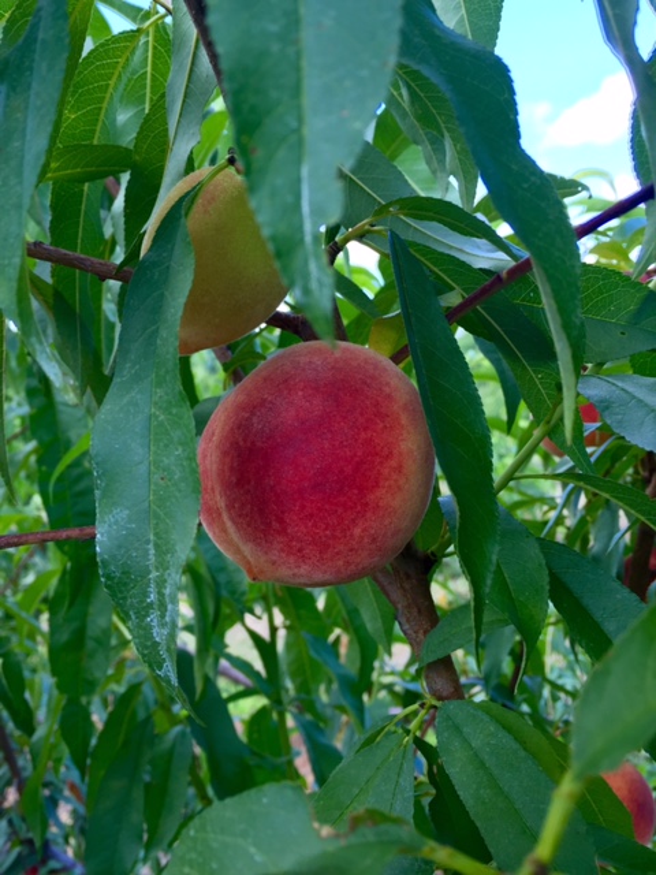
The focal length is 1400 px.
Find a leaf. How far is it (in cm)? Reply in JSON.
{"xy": [149, 454], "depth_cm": 36.5}
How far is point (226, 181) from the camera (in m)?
0.45
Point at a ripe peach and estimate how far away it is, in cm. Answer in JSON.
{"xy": [316, 466], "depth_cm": 40.9}
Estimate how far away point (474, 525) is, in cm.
37.8
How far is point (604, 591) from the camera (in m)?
0.45
